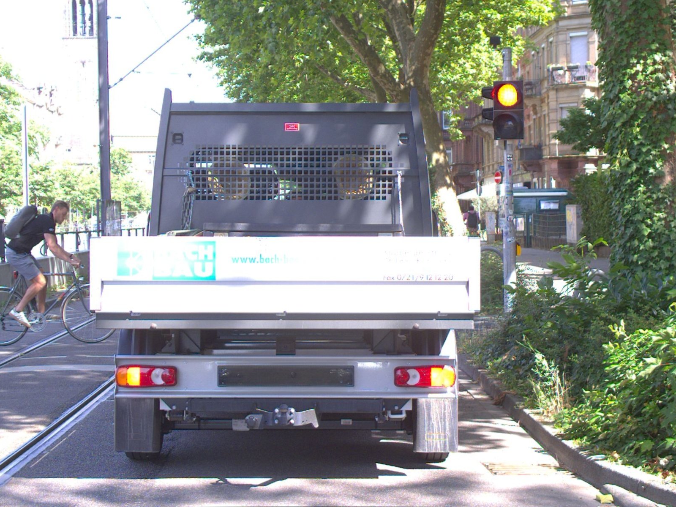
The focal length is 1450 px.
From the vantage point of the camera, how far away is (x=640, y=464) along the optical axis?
8256mm

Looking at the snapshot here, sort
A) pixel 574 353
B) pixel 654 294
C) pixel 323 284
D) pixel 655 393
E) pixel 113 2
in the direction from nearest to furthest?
pixel 323 284 → pixel 655 393 → pixel 654 294 → pixel 574 353 → pixel 113 2

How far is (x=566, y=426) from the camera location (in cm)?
988

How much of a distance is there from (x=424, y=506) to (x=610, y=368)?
327cm

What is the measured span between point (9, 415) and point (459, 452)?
4072 millimetres

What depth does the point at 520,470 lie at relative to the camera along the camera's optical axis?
8.91 meters

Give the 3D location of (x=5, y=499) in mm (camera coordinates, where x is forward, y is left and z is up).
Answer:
(7772, 1790, -1315)

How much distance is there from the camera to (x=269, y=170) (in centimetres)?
1003

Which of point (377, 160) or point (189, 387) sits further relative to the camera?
point (377, 160)

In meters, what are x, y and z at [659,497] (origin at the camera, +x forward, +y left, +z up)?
(7.53, -1.66, -1.25)

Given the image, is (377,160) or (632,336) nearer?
(632,336)

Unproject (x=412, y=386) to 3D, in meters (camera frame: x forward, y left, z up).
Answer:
(8.13, -0.42, -0.74)

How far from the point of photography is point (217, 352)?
9.18 m

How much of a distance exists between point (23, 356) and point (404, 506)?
9114 mm

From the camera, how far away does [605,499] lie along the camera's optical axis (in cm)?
793

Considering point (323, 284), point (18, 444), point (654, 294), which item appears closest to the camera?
point (323, 284)

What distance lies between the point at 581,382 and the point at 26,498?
496cm

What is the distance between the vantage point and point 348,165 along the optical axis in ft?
33.3

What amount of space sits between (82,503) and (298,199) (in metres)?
3.12

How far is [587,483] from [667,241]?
4.62 m

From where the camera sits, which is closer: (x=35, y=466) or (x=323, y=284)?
(x=323, y=284)

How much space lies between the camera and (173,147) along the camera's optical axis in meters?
10.0

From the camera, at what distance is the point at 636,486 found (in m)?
7.77
